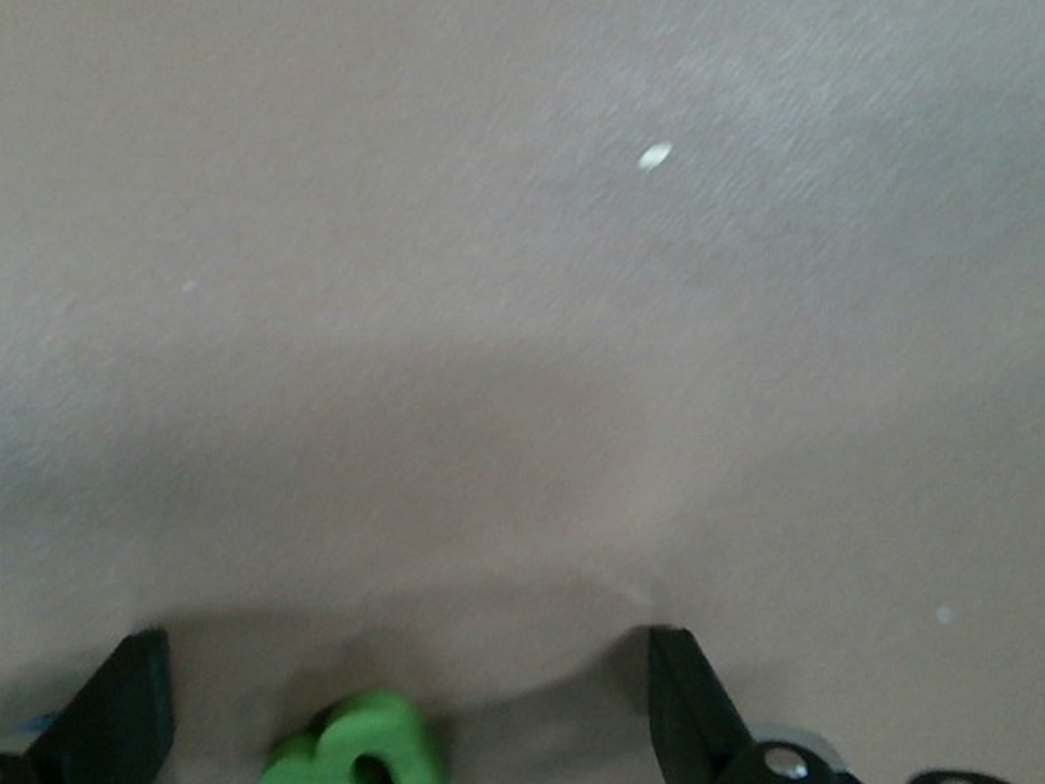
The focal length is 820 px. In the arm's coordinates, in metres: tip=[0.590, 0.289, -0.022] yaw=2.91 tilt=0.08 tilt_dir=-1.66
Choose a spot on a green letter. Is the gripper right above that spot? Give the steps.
Green letter: at (350, 780)
Going straight down, the gripper lands at: (409, 646)
Gap right in the image ≈ -0.008 m
Gap up in the image ≈ -0.013 m
Image right, in the arm's axes = (cos(yaw), sin(yaw)) = (cos(2.91), sin(2.91)) = (-0.973, 0.230)
Image up, in the arm's axes = (-sin(yaw), cos(yaw)) = (-0.230, -0.973)
Move = gap right × image right + gap up × image up = -0.008 × (-0.973, 0.230) + (-0.013) × (-0.230, -0.973) = (0.011, 0.011) m
Goal = tip + move = (0.590, 0.289) + (0.011, 0.011) = (0.601, 0.300) m
Length of the move = √(0.011² + 0.011²) = 0.016 m
Lined up (within 0.02 m)? 0.016 < 0.02, so yes
